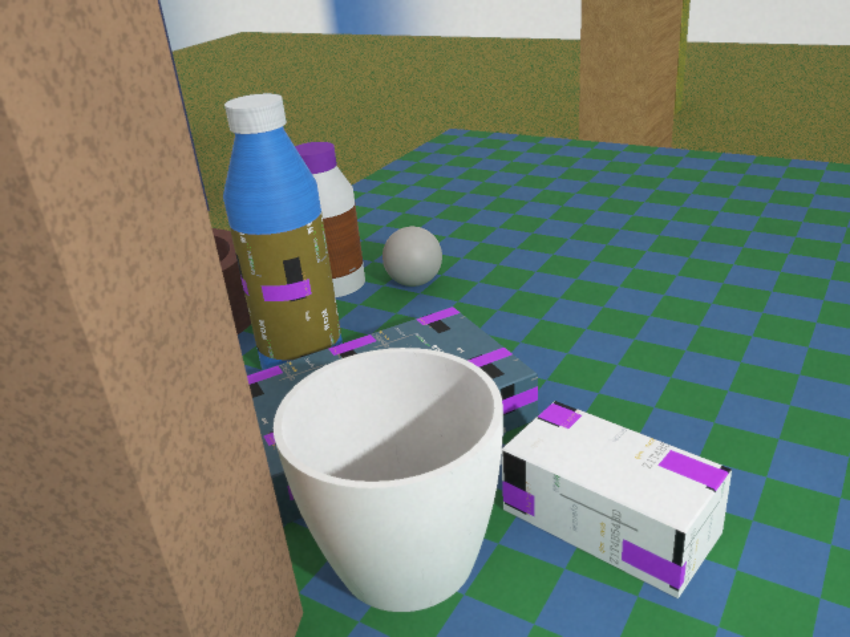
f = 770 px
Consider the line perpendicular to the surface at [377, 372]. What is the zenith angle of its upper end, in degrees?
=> ~87°
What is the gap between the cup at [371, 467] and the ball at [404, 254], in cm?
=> ~19.9 cm
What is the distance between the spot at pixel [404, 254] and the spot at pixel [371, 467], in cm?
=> ~21.2 cm
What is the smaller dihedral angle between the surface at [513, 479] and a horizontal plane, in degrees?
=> ~90°
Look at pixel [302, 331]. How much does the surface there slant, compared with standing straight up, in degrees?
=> ~0°
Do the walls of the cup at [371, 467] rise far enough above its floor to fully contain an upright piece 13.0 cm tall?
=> No
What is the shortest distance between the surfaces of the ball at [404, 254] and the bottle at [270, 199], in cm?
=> ~6.8 cm
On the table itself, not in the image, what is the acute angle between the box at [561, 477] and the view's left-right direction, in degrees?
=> ~41°
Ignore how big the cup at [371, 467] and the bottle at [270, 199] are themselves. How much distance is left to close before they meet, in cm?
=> ~11.3 cm
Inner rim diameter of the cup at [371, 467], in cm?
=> ~8.2 cm
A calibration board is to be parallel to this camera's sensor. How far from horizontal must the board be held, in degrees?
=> ~60°
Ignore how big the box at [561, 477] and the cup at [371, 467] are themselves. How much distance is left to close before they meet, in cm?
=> ~1.1 cm
